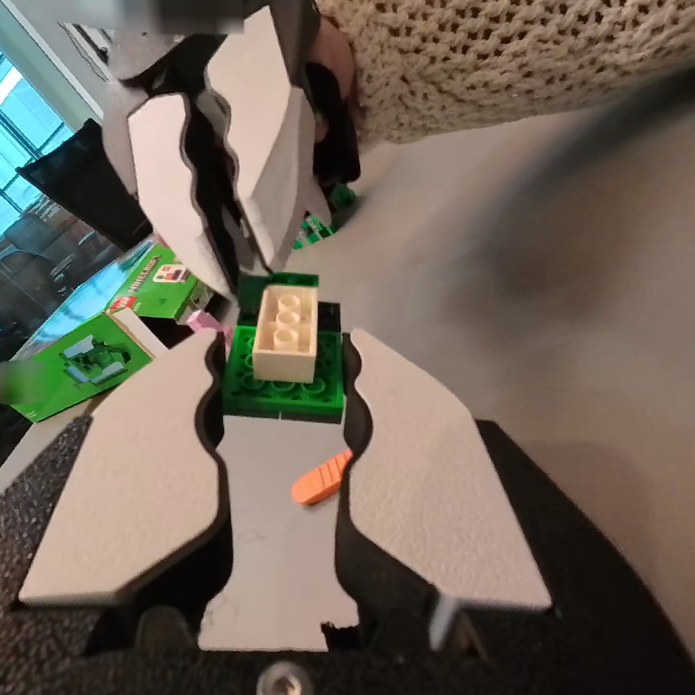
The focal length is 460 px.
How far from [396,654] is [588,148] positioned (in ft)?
1.06

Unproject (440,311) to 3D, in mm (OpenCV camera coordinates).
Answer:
(47, -18, 266)

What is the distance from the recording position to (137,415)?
0.287 feet

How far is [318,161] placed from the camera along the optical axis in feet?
0.65

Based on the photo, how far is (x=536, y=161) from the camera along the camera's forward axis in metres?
0.33

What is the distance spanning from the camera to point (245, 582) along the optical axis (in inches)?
7.72

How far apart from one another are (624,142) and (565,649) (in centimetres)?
29.9

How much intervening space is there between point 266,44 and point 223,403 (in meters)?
0.12

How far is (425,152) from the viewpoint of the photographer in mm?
453

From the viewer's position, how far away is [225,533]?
0.07 meters

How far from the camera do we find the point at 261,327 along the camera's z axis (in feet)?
0.40

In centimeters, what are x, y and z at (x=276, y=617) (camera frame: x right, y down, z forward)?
(-2.9, 10.7, 17.6)

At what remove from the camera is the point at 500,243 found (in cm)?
28.2

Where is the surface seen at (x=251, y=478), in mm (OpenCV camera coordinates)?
(-55, 72, 245)

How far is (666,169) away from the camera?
0.832ft
